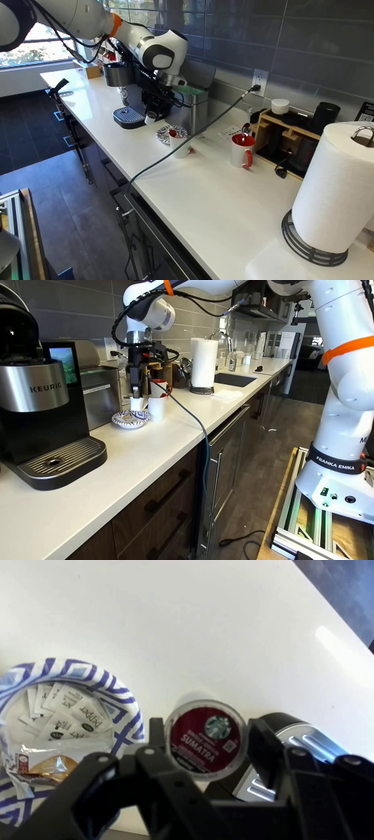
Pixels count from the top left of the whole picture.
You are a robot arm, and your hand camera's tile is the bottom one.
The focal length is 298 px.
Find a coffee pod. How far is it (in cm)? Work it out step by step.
Location: (204, 744)
Endpoints: (205, 699), (205, 782)
Span in pixels = 782 - 699 = 83 px
Real span ≈ 4.4 cm
Distance = focal length · real span / span in pixels = 298 · 4.4 / 83 = 15.8 cm
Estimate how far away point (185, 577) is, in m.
0.274
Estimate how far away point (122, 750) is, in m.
0.276
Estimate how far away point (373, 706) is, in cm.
44.6
